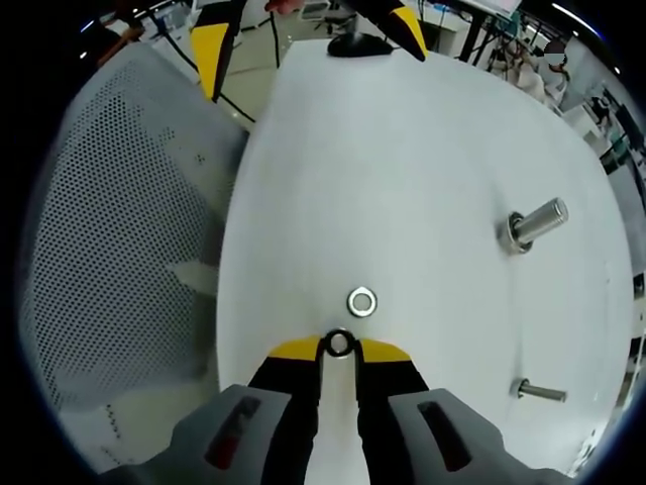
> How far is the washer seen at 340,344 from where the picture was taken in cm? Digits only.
11.9
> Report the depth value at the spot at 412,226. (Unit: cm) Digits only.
14.3
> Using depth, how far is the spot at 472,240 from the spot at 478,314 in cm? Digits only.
5.6
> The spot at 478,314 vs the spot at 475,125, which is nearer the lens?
spot at 478,314
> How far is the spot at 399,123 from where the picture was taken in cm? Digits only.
17.6
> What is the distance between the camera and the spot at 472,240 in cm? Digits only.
13.9
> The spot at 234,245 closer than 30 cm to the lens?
Yes
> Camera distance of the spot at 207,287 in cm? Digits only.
13.7
